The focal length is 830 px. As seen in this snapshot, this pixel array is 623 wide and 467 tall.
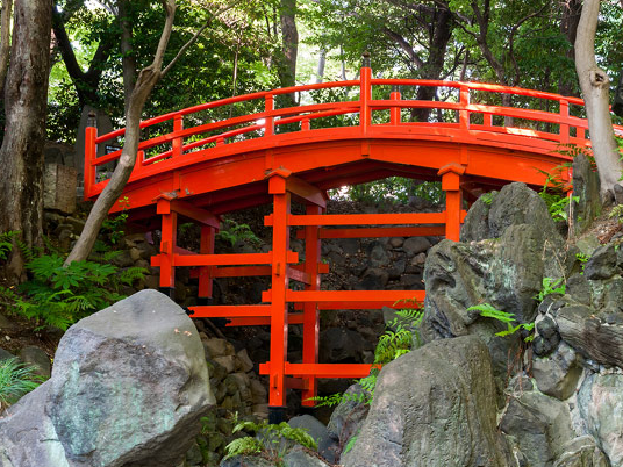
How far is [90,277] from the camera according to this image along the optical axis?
448 inches

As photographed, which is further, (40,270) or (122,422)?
(40,270)

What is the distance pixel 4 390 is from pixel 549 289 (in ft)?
15.8

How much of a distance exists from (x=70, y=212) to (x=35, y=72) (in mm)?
2488

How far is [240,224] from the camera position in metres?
16.3

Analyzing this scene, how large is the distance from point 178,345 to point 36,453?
1379mm

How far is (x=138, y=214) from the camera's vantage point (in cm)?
1426

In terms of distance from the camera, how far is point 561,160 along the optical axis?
39.1 feet

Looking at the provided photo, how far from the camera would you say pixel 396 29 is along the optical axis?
19.9 meters

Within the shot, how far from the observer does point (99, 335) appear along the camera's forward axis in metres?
5.87

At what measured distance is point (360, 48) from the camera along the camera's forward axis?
19524 mm

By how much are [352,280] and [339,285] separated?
1.13 feet

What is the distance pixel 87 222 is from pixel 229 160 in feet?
8.23

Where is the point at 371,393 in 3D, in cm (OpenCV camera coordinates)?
(57, 151, 781)

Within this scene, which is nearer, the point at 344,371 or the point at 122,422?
the point at 122,422

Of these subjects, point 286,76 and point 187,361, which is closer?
point 187,361

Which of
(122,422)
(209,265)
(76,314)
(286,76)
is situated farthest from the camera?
(286,76)

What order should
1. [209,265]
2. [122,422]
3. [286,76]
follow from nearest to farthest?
[122,422] → [209,265] → [286,76]

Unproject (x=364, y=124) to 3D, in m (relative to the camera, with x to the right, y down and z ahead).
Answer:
(0.79, -1.61, 12.45)

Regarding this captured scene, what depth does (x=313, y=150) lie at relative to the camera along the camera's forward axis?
1280 centimetres

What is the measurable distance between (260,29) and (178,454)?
44.3 feet

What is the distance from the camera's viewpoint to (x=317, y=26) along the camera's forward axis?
69.1 ft

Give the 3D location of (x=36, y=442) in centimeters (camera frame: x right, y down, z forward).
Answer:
(-201, 153, 614)
